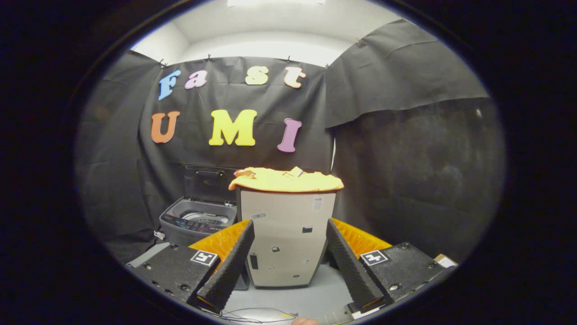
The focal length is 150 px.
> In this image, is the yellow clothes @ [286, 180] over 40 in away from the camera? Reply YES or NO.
NO
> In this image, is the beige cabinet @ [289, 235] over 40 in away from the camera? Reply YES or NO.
NO
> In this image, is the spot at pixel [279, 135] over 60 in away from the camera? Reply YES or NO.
NO
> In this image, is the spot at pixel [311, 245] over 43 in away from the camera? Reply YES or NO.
NO
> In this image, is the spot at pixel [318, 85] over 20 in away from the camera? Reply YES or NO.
YES
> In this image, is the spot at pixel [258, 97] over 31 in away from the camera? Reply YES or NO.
YES
